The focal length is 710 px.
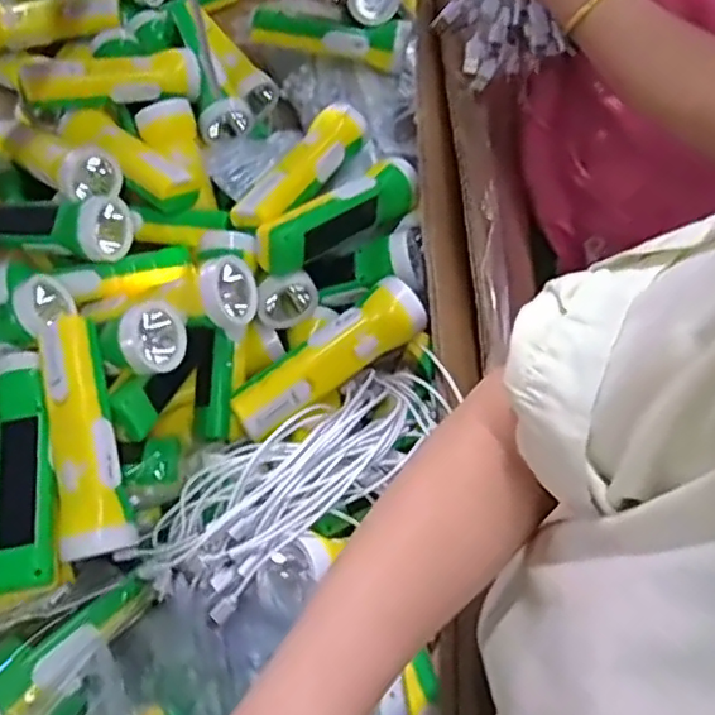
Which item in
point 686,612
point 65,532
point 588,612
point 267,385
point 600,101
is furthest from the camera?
point 600,101

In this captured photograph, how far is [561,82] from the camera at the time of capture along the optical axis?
0.649 meters

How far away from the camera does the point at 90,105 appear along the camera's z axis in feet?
2.081

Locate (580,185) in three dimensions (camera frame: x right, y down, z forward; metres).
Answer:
(0.202, -0.160, 0.673)

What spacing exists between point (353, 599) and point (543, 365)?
144mm

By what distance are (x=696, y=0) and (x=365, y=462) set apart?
400 mm

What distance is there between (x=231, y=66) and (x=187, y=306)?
1.072 ft

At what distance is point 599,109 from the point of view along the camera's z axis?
2.044 ft

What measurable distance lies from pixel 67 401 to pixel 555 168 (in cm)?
48.6

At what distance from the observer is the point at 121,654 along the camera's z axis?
1.570 ft

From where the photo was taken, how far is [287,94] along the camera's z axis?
744 mm

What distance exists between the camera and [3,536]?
45.2 cm

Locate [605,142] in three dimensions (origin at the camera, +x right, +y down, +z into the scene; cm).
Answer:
(21.2, -18.8, 63.4)

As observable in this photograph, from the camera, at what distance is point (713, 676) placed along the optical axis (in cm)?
22.1

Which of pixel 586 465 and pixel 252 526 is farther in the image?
pixel 252 526

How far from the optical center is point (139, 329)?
1.670ft

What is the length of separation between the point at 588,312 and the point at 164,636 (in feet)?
1.174

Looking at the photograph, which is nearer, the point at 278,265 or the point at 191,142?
the point at 278,265

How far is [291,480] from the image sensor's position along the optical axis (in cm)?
47.7

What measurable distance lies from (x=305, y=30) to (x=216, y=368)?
0.388 metres

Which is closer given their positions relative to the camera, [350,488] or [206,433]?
[350,488]

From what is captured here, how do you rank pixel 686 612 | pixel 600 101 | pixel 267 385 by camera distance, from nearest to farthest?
pixel 686 612 < pixel 267 385 < pixel 600 101

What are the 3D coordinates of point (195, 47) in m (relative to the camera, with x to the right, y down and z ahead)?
(-0.168, -0.319, 0.703)
